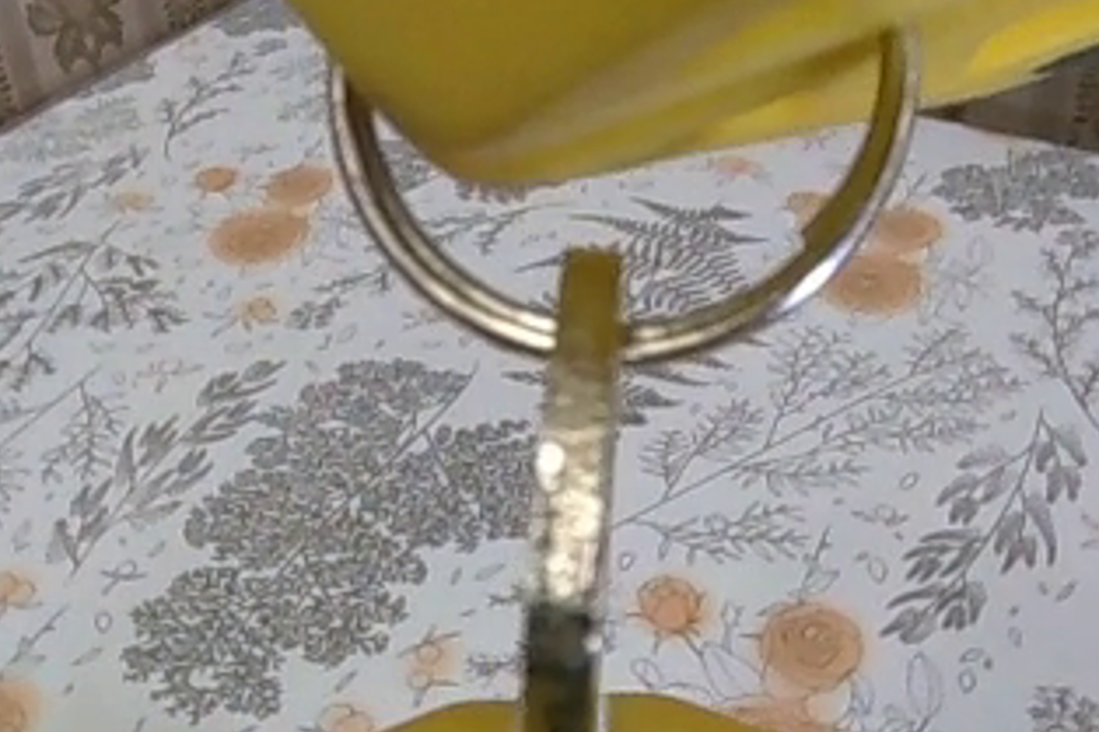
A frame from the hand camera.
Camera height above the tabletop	28.6 cm
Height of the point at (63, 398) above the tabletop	0.0 cm
